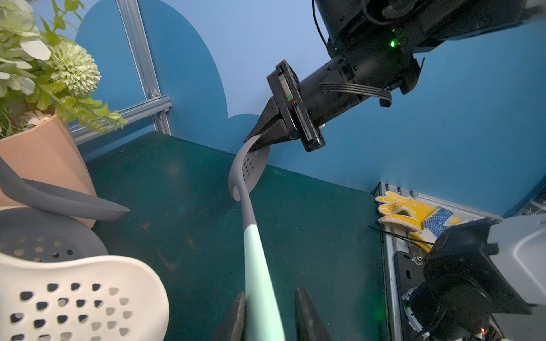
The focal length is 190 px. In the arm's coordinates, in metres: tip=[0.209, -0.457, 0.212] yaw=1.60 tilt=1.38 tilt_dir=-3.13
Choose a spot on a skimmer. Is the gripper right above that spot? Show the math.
Skimmer: pixel (252, 239)
Spot straight below the gripper: (269, 293)
Gap right in the image ≈ -0.010 m
Gap up in the image ≈ 0.027 m
Image right, in the arm's axes = (cos(yaw), sin(yaw)) = (cos(1.60), sin(1.60)) = (-0.029, 1.000)
Image up, in the arm's axes = (-sin(yaw), cos(yaw)) = (-1.000, -0.029)
Move = gap right × image right + gap up × image up = -0.010 × (-0.029, 1.000) + 0.027 × (-1.000, -0.029) = (-0.027, -0.011) m
New position = tip + move = (0.209, -0.457) + (-0.027, -0.011) = (0.182, -0.468) m
Distance to move = √((-0.027)² + (-0.011)²) = 0.029 m
Lined up (within 0.02 m)? 0.029 ≥ 0.02, so no
